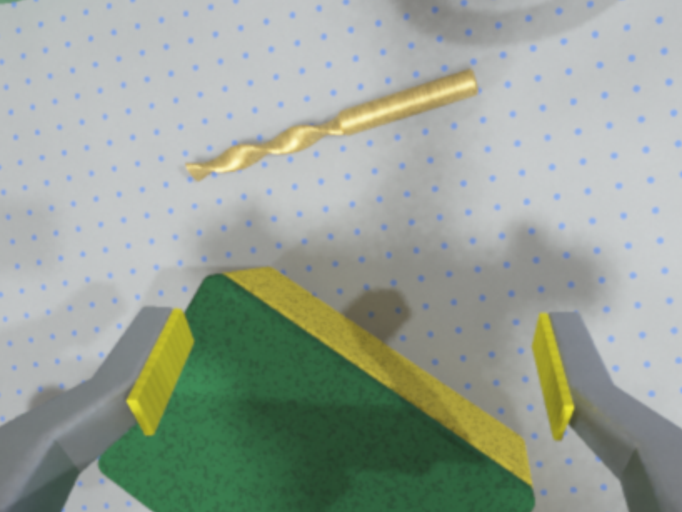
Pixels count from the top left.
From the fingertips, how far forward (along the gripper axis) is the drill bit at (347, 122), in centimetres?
7.2
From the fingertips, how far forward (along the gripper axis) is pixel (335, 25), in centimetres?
9.8
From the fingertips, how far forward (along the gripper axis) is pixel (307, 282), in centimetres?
5.0
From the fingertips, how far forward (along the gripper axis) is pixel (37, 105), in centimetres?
9.8
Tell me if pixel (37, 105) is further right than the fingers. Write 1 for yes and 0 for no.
0
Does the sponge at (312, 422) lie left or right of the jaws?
left
